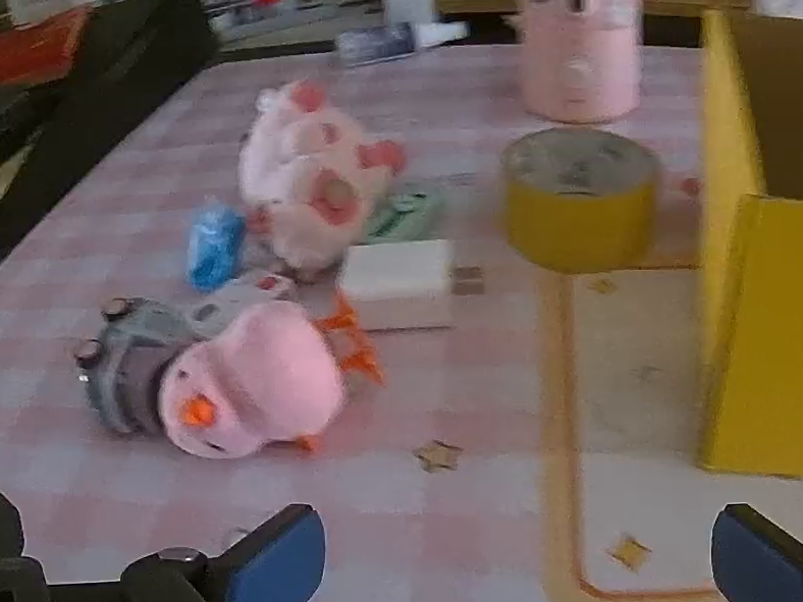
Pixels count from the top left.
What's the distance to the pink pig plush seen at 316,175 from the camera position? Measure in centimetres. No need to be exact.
36
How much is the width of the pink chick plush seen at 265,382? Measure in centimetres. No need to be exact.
5
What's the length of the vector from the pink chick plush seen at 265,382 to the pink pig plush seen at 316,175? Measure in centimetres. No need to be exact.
13
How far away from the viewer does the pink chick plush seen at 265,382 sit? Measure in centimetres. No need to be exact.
27
